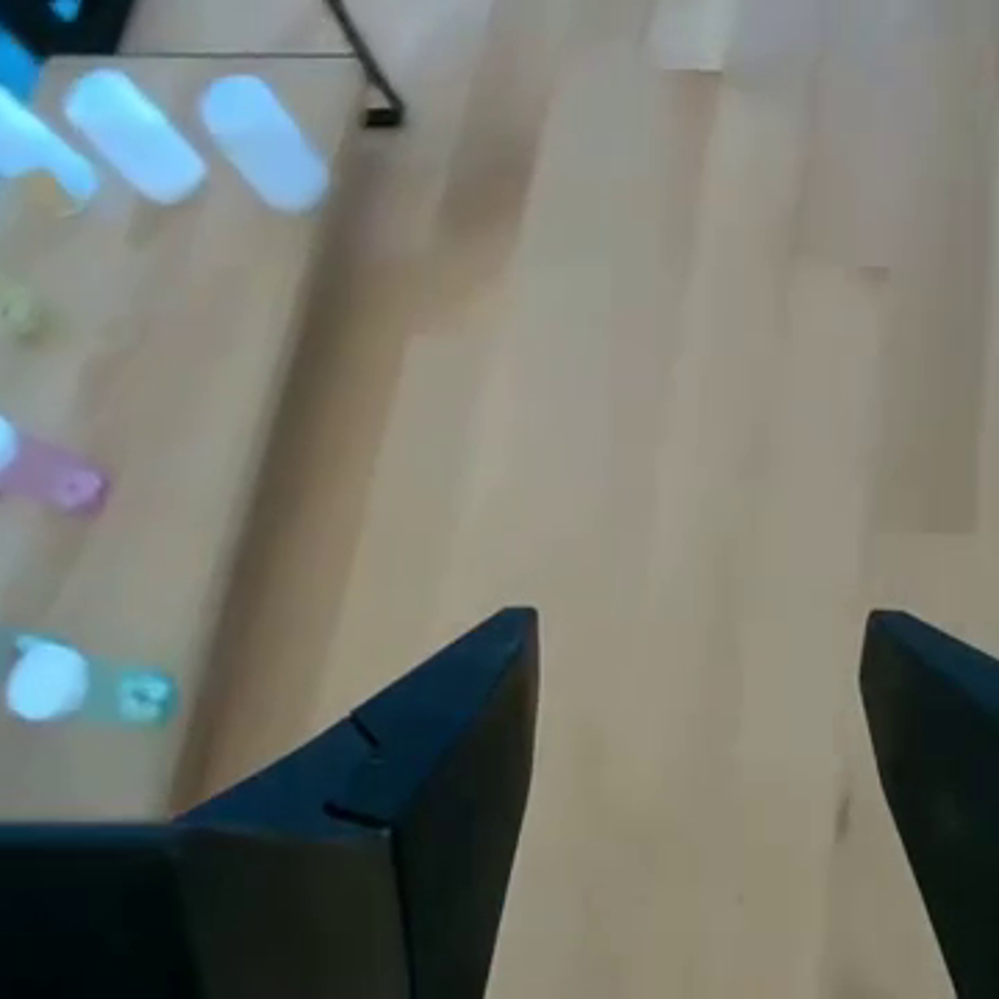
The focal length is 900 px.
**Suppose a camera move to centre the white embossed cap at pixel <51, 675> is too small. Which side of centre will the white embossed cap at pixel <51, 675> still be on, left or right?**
left

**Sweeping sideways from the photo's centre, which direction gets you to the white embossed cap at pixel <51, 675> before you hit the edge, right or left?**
left

